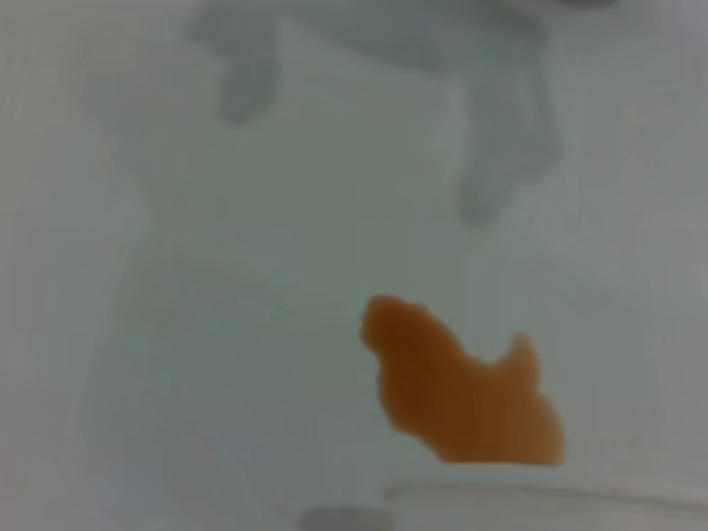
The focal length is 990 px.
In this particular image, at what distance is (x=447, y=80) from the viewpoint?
0.285 m

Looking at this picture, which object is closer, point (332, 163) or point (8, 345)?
point (8, 345)

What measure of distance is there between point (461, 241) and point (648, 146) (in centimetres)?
6.4

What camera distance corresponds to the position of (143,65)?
27.2 cm

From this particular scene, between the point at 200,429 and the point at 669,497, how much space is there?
111mm

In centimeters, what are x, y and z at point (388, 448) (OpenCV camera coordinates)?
(0.8, 4.3, 23.0)

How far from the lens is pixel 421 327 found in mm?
247

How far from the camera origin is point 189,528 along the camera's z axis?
0.703ft

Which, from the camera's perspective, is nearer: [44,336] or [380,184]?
[44,336]

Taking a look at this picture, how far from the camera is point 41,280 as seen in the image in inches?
9.32

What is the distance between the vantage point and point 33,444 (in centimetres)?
21.8

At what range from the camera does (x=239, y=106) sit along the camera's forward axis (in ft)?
0.886

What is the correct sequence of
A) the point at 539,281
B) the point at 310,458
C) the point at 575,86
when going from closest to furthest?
the point at 310,458
the point at 539,281
the point at 575,86

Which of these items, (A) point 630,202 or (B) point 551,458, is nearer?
(B) point 551,458

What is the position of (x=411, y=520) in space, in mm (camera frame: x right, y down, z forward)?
(13, 58, 223)

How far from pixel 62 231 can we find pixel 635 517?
15.3 centimetres

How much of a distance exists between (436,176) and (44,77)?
10.8 cm

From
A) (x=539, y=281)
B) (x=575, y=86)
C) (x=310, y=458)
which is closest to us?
(x=310, y=458)

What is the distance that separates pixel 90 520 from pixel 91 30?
137 mm

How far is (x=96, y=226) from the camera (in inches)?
9.69

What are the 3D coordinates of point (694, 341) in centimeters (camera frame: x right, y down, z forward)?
(8.6, 2.0, 25.7)

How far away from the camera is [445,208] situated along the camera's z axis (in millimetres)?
265
